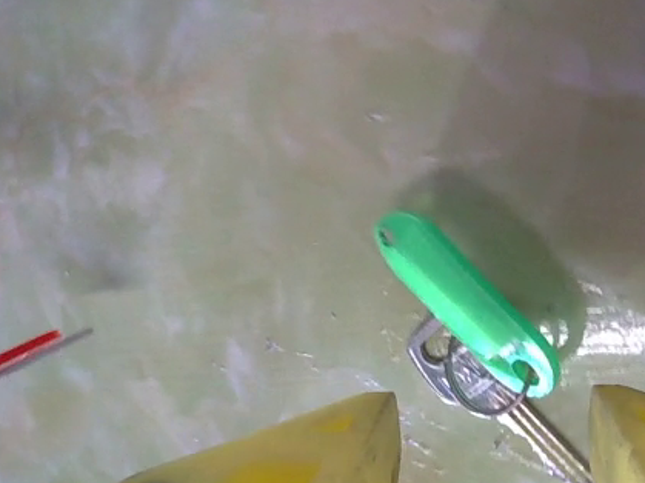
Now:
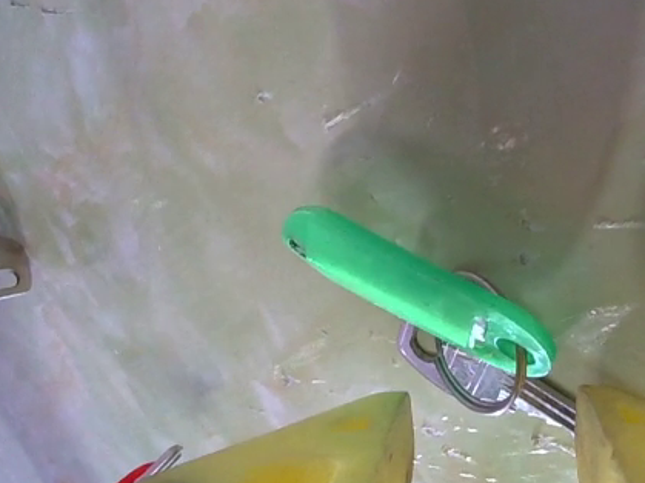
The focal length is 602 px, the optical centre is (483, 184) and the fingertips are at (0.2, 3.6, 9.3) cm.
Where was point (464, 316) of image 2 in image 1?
[503, 334]
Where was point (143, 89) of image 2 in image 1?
[248, 67]
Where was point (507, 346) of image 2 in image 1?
[519, 367]
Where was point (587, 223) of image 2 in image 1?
[609, 295]
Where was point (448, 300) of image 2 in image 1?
[497, 319]
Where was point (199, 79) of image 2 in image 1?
[314, 80]
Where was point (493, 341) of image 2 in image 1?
[511, 360]
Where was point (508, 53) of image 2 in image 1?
[601, 165]
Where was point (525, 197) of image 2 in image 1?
[570, 264]
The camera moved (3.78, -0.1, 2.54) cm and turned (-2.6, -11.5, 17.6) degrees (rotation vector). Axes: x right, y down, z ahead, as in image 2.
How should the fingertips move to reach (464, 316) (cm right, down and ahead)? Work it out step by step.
In image 1: (503, 334)
Lens distortion: small
Corrected for the turn = (503, 334) rotated by (2.6, 11.5, -17.6) degrees = (666, 278)
Parallax in x = 666 - 464 = 202 px
Pixels from centre = 666 - 483 = 183 px
Depth = (focal length * move right - pixels from centre * move ahead) / parallax = (602 * 3.78 - 183 * 2.54) / 202 = (2275.56 - 464.82) / 202 = 1810.74 / 202 = 9.0 cm
Right of the camera = (x - centre x) * depth / focal length = (464 - 483) * 9.0 / 602 = -0.3 cm
Down from the camera = (y - centre y) * depth / focal length = (316 - 184) * 9.0 / 602 = 2.0 cm
From the fingertips = (right, down, depth) - fingertips = (-0.3, 2.0, 9.0) - (0.2, 3.6, 9.3) = (-0.5, -1.6, -0.3) cm
Between the fingers? maybe
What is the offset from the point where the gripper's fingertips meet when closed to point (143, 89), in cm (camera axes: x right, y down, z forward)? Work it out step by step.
In image 1: (248, 67)
Lens distortion: small
Corrected for the turn = (248, 67) rotated by (2.6, 11.5, -17.6) degrees = (349, 102)
Parallax in x = 349 - 143 = 206 px
Pixels from centre = 349 - 483 = -134 px
Depth = (focal length * move right - pixels from centre * move ahead) / parallax = (602 * 3.78 - (-134) * 2.54) / 206 = (2275.56 - (-340.36)) / 206 = 2615.92 / 206 = 12.7 cm
Right of the camera = (x - centre x) * depth / focal length = (143 - 483) * 12.7 / 602 = -7.2 cm
Down from the camera = (y - centre y) * depth / focal length = (89 - 184) * 12.7 / 602 = -2.0 cm
From the fingertips = (right, down, depth) - fingertips = (-7.2, -2.0, 12.7) - (0.2, 3.6, 9.3) = (-7.4, -5.6, 3.4) cm
Between the fingers? no
